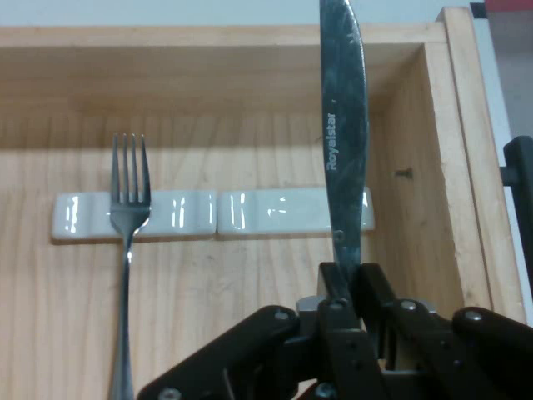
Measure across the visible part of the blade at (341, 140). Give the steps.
Physical size: about 1.5 cm
Edges: (323, 141), (367, 140)
Size in pixels = sqrt((367 - 323)^2 + (141 - 140)^2) = 44 px
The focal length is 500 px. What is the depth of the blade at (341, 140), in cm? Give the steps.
Distance from the camera = focal length * physical size / size in pixels = 500 * 1.5 / 44 = 17.0 cm
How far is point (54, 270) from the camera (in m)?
0.354
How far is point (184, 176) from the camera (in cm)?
38.0
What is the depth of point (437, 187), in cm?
30.0
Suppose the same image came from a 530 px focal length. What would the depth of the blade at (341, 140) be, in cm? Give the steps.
Distance from the camera = focal length * physical size / size in pixels = 530 * 1.5 / 44 = 18.1 cm
